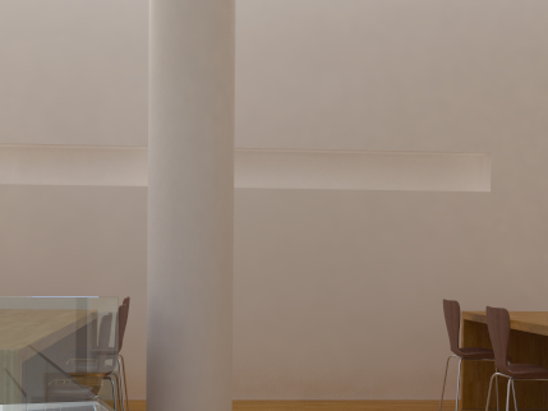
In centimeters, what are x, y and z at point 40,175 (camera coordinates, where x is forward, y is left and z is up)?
(751, 154, 19)

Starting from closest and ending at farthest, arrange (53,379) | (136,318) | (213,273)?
(53,379)
(213,273)
(136,318)

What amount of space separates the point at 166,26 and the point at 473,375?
293 centimetres

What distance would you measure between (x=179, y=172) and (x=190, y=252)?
384mm

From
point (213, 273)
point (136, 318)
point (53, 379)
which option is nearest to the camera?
point (53, 379)

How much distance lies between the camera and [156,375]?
5.47 meters

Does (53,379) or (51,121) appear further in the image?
(51,121)

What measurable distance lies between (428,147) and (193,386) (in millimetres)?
2804

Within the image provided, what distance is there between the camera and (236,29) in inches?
293

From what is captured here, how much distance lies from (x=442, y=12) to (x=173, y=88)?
2.69m

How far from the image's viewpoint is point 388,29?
7.52m

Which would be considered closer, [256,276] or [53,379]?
[53,379]

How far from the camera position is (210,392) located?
214 inches

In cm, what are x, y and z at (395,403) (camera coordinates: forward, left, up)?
(717, -78, -127)

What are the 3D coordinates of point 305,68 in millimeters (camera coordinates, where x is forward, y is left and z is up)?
(7460, -209, 890)

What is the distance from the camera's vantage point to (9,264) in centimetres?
725

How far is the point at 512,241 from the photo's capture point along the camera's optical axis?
7506 mm

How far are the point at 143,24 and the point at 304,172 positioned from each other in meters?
1.43

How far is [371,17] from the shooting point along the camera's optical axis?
24.6ft

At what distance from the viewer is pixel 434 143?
7.50 m

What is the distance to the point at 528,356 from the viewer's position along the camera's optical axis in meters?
6.95

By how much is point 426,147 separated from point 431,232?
1.85ft

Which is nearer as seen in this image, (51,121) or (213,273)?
(213,273)
